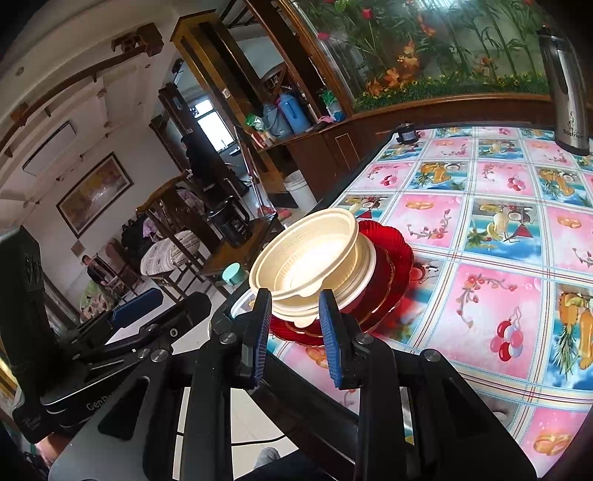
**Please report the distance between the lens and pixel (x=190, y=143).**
321.3 centimetres.

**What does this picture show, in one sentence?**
A black gripper with blue tips is held in front of stacked cream bowls and red dishes on a colorful table in a furnished room.

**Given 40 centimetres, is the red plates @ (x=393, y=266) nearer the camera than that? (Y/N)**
Y.

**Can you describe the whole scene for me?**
A black gripper with blue-tipped jaws reaches toward a stack of cream-colored bowls resting on red scalloped dishes at the edge of a table. The table has a bright tiled-pattern cover with fruit pictures, and a tall metallic container stands at its far right. Behind it is a tilted view of a room with wooden chairs, a framed picture on the wall and a decorative panel of plants and flowers.

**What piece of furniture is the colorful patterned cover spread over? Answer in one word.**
Table

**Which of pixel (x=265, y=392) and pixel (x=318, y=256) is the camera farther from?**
Pixel (x=318, y=256).

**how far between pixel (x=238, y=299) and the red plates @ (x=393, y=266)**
27.5 centimetres.

